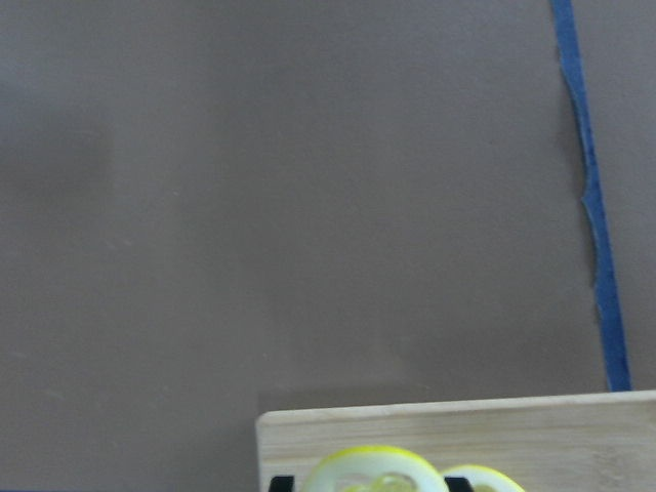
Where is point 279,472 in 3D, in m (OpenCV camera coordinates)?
(-0.024, 0.108, 0.225)

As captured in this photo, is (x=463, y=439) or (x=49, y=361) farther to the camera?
(x=49, y=361)

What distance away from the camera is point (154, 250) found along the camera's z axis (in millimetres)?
275

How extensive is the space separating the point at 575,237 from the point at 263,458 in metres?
0.185

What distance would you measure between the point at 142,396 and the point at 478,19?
0.907ft

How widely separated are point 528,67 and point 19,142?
0.311m

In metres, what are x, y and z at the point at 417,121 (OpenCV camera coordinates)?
(0.048, -0.066, 0.255)

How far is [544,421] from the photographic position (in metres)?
0.206

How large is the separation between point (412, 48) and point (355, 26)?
0.036 meters

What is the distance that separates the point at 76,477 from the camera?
0.265 metres

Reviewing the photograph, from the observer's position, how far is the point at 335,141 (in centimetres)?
26.3

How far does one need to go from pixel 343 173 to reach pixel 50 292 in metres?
0.190

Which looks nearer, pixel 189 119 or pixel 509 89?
pixel 509 89

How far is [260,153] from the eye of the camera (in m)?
0.271

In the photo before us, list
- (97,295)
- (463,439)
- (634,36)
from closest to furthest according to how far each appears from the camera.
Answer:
(463,439) → (634,36) → (97,295)

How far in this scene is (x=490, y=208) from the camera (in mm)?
240

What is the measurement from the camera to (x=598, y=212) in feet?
0.754

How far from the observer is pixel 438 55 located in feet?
0.846

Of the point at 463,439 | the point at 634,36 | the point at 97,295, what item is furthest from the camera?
the point at 97,295

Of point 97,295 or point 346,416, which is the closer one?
point 346,416

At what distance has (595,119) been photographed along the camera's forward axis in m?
0.237

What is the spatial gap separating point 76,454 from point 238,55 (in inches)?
9.78

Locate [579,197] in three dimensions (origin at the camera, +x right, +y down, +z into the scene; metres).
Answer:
(0.123, -0.023, 0.233)
